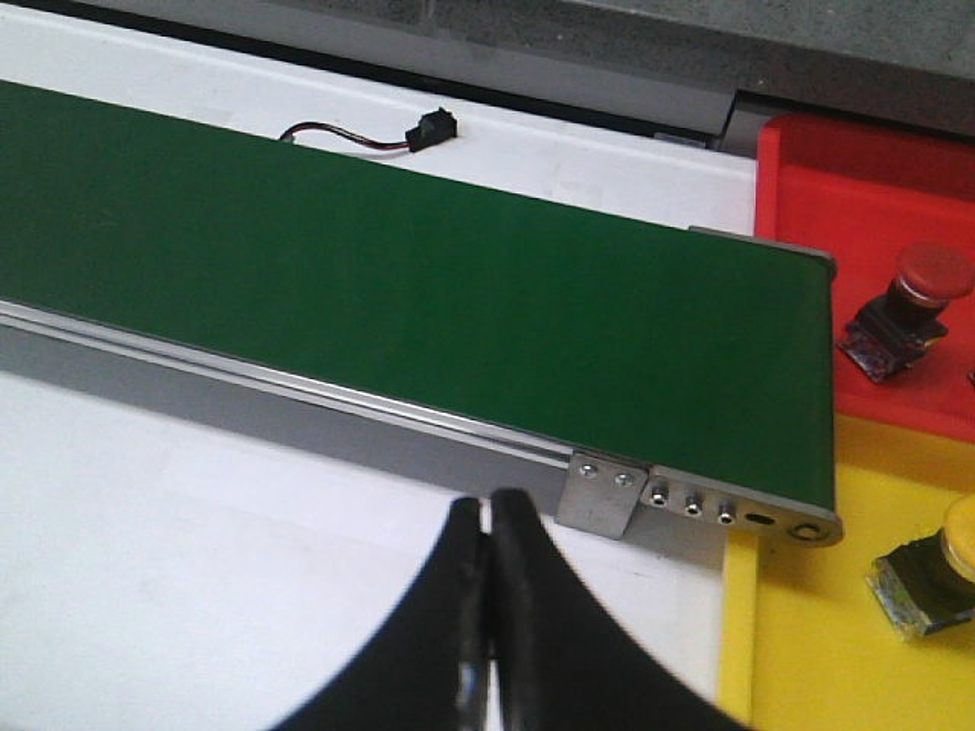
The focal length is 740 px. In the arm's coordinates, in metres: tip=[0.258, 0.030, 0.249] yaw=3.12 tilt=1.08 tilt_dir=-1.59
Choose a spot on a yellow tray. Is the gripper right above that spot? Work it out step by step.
Yellow tray: at (853, 609)
Where the gripper would land: below the picture
Gap right in the picture: about 0.163 m
Gap up in the picture: about 0.082 m
Picture right, in the arm's axes = (cos(yaw), sin(yaw)) = (cos(3.12), sin(3.12)) = (-1.000, 0.022)
Picture up, in the arm's axes = (-sin(yaw), cos(yaw)) = (-0.022, -1.000)
Move = gap right * picture right + gap up * picture up = 0.163 * (-1.000, 0.022) + 0.082 * (-0.022, -1.000) = (-0.165, -0.078) m
New position = tip + move = (0.258, 0.030) + (-0.165, -0.078) = (0.093, -0.048) m
Length of the move = sqrt((-0.165)^2 + (-0.078)^2) = 0.183 m
Lined up (within 0.02 m)? 0.183 >= 0.02, so no
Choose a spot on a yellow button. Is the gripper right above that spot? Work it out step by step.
Yellow button: at (946, 573)
Where the gripper would land: below the picture
Gap right in the picture: about 0.181 m
Gap up in the picture: about 0.074 m
Picture right, in the arm's axes = (cos(yaw), sin(yaw)) = (cos(3.12), sin(3.12)) = (-1.000, 0.022)
Picture up, in the arm's axes = (-sin(yaw), cos(yaw)) = (-0.022, -1.000)
Move = gap right * picture right + gap up * picture up = 0.181 * (-1.000, 0.022) + 0.074 * (-0.022, -1.000) = (-0.183, -0.070) m
New position = tip + move = (0.258, 0.030) + (-0.183, -0.070) = (0.075, -0.040) m
Length of the move = sqrt((-0.183)^2 + (-0.070)^2) = 0.196 m
Lined up (within 0.02 m)? 0.196 >= 0.02, so no
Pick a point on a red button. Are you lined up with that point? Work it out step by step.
Red button: at (922, 290)
Where the gripper would land: below the picture
Gap right in the picture: about 0.217 m
Gap up in the picture: about 0.211 m
Picture right, in the arm's axes = (cos(yaw), sin(yaw)) = (cos(3.12), sin(3.12)) = (-1.000, 0.022)
Picture up, in the arm's axes = (-sin(yaw), cos(yaw)) = (-0.022, -1.000)
Move = gap right * picture right + gap up * picture up = 0.217 * (-1.000, 0.022) + 0.211 * (-0.022, -1.000) = (-0.222, -0.206) m
New position = tip + move = (0.258, 0.030) + (-0.222, -0.206) = (0.036, -0.176) m
Length of the move = sqrt((-0.222)^2 + (-0.206)^2) = 0.303 m
Lined up (within 0.02 m)? 0.303 >= 0.02, so no
